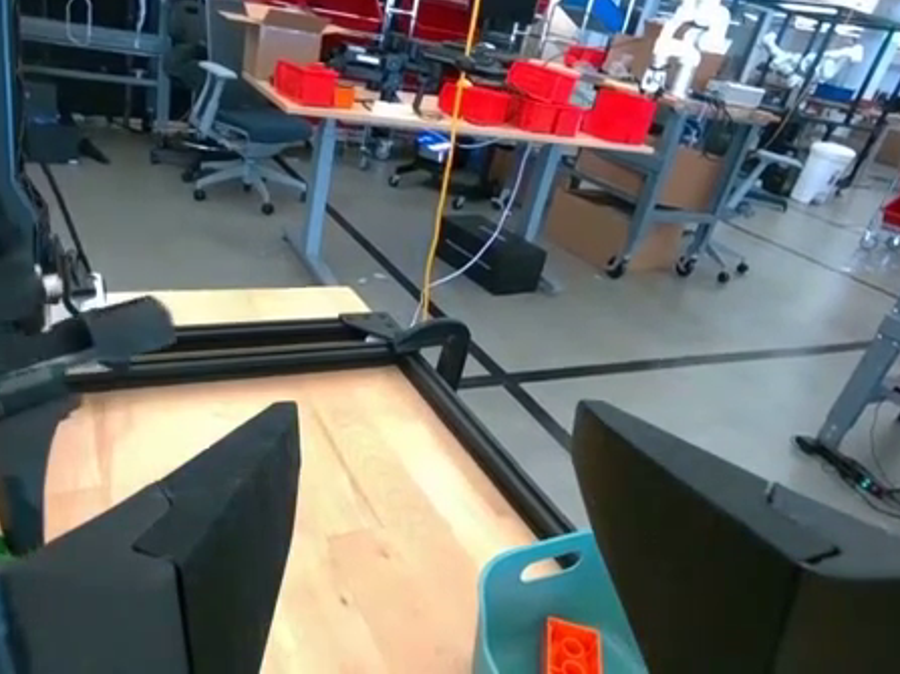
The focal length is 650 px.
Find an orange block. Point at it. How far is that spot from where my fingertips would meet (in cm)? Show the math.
Where the fingertips would meet: pixel (436, 425), depth ≈ 10.9 cm
Orange block: pixel (574, 644), depth ≈ 38.1 cm
Forward = object depth - fingertip depth = 38.1 - 10.9 = 27.2 cm
Right of the fingertips ≈ 10.9 cm
Down from the fingertips ≈ 17.7 cm
Distance = √(forward² + right² + down²) = √(27.2² + 10.9² + 17.7²) = 34.2 cm
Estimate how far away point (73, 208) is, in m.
3.034
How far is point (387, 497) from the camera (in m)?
0.503
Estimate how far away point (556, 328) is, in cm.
282.3
